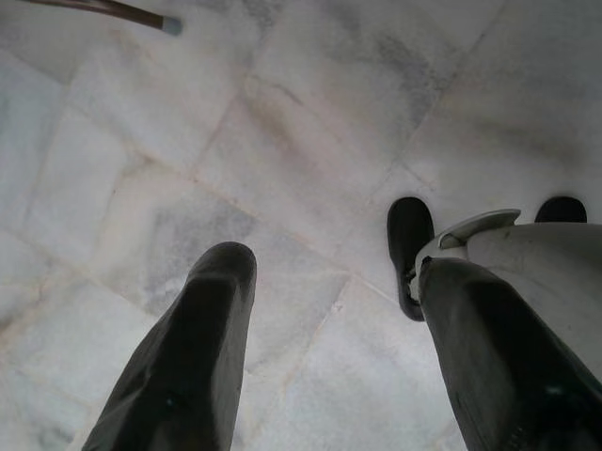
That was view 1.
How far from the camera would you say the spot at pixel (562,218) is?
54.6 centimeters

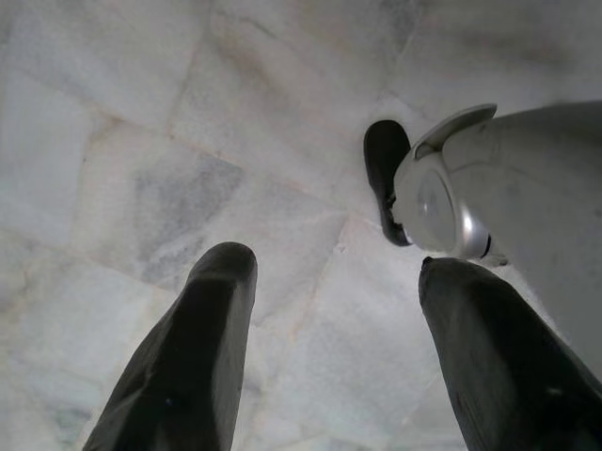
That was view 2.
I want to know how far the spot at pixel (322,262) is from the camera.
63.1 centimeters

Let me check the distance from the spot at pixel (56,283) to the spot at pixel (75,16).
43.7 centimeters

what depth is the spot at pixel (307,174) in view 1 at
62.0 centimeters

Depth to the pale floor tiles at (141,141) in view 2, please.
60.4 centimeters

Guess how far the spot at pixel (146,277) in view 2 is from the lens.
65.5 centimeters

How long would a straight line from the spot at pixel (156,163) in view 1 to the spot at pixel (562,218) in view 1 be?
64.0 centimeters

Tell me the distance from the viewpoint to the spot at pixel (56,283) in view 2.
67.0 centimeters

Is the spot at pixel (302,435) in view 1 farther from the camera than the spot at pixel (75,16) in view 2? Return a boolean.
true

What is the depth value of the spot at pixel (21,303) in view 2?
68.2 centimeters

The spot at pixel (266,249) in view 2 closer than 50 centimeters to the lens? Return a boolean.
false

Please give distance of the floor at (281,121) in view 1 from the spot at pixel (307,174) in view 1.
9.4 centimeters

